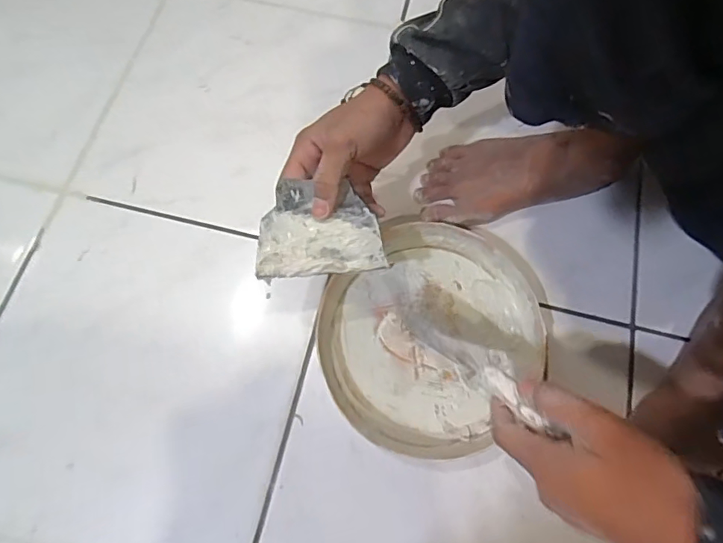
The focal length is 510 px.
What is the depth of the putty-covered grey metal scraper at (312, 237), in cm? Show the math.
Endpoints: (255, 263), (388, 263)
Real span ~ 10.9 cm
Span in pixels = 388 - 255 = 133 px
Depth = focal length * real span / span in pixels = 510 * 10.9 / 133 = 41.8 cm
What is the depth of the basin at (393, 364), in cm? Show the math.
Endpoints: (431, 222), (431, 459)
Real span ~ 22.2 cm
Span in pixels = 459 - 222 = 237 px
Depth = focal length * real span / span in pixels = 510 * 22.2 / 237 = 47.8 cm
